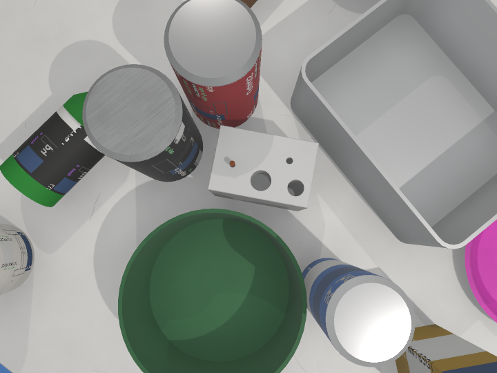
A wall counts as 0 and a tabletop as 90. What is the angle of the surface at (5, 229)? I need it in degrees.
4
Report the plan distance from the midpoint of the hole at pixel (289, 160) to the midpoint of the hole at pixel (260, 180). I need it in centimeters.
2.7
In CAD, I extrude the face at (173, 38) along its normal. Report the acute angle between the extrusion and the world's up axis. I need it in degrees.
0
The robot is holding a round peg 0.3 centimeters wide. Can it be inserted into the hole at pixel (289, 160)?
yes
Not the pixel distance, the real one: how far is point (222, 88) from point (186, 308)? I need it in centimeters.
20.4
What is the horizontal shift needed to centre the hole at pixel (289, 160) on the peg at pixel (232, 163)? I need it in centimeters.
4.5
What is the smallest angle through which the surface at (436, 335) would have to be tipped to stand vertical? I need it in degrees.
0
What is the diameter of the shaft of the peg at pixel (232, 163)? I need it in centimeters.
0.4
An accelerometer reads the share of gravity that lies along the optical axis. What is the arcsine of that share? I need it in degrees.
84
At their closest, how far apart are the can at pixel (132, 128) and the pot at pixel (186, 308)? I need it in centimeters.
3.7
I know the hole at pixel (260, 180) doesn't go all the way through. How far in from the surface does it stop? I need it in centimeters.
2.2
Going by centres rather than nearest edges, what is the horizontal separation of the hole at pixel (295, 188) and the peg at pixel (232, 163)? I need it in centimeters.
5.3
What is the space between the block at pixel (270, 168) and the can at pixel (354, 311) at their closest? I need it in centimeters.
4.8
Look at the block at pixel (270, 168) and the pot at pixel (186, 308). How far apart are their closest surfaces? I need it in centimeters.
1.3
